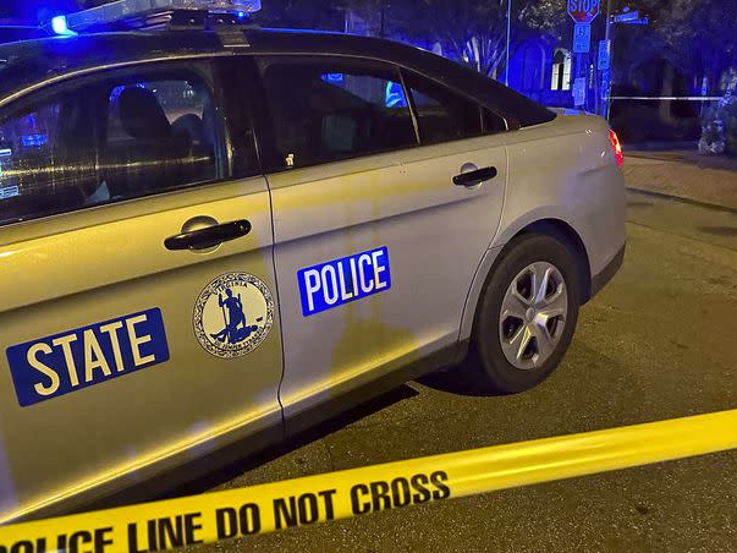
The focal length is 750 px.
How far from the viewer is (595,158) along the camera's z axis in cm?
391

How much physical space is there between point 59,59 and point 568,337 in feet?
8.93

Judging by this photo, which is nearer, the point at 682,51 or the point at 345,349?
the point at 345,349

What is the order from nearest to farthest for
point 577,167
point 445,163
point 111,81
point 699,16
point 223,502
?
point 223,502 < point 111,81 < point 445,163 < point 577,167 < point 699,16

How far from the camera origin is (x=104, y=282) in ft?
7.38

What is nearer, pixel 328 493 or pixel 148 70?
pixel 328 493

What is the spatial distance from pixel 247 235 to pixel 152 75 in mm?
662

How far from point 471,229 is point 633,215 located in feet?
20.5

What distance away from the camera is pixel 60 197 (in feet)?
7.74

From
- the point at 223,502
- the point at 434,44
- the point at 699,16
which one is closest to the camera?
the point at 223,502

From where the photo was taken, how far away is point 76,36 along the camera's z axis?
275 cm

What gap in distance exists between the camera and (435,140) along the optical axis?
10.8ft

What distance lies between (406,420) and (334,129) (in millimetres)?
1430

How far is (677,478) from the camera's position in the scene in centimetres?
305

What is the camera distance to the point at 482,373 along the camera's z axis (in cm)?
362

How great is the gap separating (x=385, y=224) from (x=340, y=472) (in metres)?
1.23

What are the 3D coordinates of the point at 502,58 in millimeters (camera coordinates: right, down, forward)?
(6098, -9887, 33748)

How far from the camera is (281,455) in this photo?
330 centimetres

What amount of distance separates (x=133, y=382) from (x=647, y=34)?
25.6m

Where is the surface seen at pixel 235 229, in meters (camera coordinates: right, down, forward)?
(-0.44, -0.15, 2.50)

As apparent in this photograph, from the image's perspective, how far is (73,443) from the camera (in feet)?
7.45

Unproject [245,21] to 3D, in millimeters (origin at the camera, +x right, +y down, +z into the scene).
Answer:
(-542, -1123, 3343)

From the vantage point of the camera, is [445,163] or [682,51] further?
[682,51]
